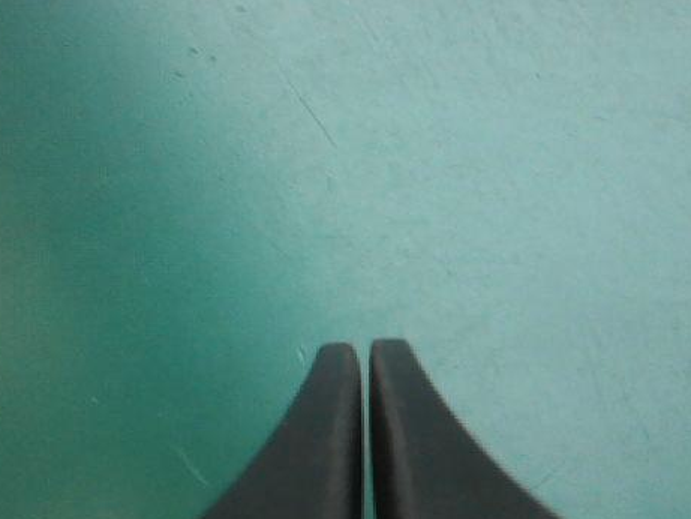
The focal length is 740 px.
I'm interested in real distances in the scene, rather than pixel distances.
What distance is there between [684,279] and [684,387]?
0.127ft

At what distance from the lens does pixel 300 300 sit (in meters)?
0.286

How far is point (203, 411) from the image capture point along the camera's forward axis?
0.277m

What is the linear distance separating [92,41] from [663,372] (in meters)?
0.273

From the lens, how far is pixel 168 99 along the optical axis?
1.046 feet

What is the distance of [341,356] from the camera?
11.2 cm

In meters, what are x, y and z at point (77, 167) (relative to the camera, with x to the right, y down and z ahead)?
(-0.113, -0.039, 0.313)

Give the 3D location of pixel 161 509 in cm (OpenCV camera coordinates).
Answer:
(-6.4, 8.6, 26.8)

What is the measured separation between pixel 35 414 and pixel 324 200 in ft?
0.439

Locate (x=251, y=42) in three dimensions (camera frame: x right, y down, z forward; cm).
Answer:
(-4.2, -9.6, 32.3)

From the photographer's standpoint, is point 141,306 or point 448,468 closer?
point 448,468

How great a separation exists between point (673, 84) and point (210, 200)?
0.193 meters

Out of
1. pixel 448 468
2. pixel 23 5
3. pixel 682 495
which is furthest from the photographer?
pixel 23 5

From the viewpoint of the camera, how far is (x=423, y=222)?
0.289 meters

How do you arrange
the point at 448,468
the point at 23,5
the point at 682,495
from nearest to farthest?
1. the point at 448,468
2. the point at 682,495
3. the point at 23,5

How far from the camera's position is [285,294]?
28.7cm

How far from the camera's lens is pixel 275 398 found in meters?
0.276

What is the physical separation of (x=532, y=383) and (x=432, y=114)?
11.4 centimetres

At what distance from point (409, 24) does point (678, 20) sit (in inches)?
4.40

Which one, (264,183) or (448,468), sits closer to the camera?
(448,468)

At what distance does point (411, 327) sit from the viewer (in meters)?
0.279

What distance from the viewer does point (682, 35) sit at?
302 millimetres

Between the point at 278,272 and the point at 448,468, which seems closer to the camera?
the point at 448,468
